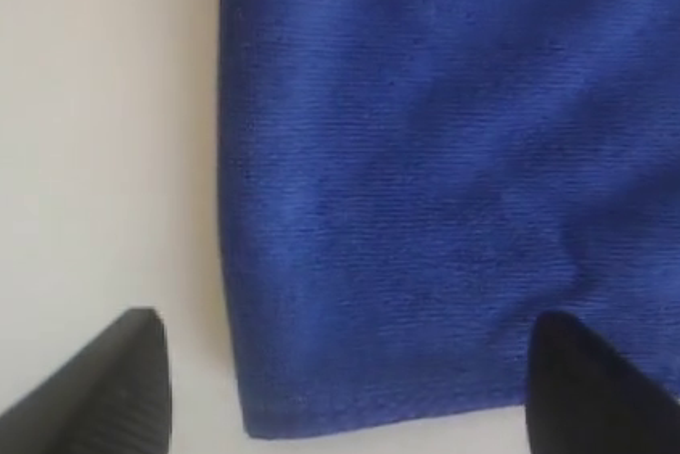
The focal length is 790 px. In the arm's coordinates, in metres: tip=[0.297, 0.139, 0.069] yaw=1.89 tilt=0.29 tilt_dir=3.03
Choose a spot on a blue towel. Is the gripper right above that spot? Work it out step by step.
Blue towel: pixel (542, 49)
Where the gripper would land: (314, 285)
Gap right in the picture ≈ 0.052 m
Gap up in the picture ≈ 0.055 m
Picture right, in the arm's axes = (cos(yaw), sin(yaw)) = (cos(1.89), sin(1.89)) = (-0.314, 0.949)
Picture up, in the arm's axes = (-sin(yaw), cos(yaw)) = (-0.949, -0.314)
Move = gap right * picture right + gap up * picture up = 0.052 * (-0.314, 0.949) + 0.055 * (-0.949, -0.314) = (-0.069, 0.032) m
Goal = tip + move = (0.297, 0.139) + (-0.069, 0.032) = (0.228, 0.171) m
Length of the move = sqrt((-0.069)^2 + 0.032^2) = 0.076 m
Lined up (within 0.02 m)? 0.076 >= 0.02, so no
